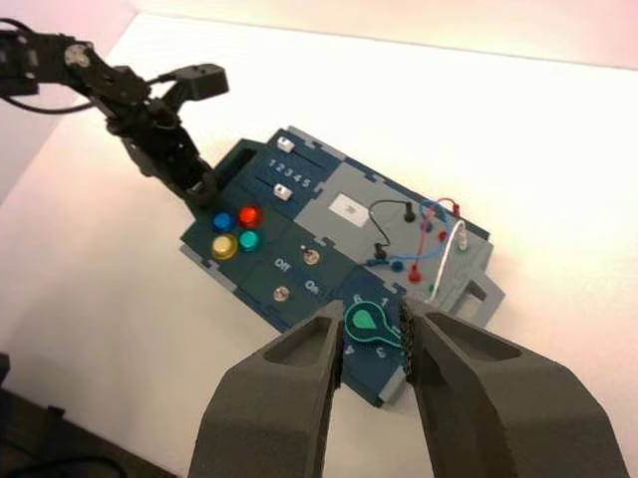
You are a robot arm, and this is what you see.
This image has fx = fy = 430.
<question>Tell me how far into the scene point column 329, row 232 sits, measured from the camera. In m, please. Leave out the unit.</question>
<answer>0.496</answer>
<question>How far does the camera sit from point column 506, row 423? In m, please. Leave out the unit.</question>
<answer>0.068</answer>
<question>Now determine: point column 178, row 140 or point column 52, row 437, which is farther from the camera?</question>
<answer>point column 52, row 437</answer>
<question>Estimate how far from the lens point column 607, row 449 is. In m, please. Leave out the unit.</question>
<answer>0.067</answer>
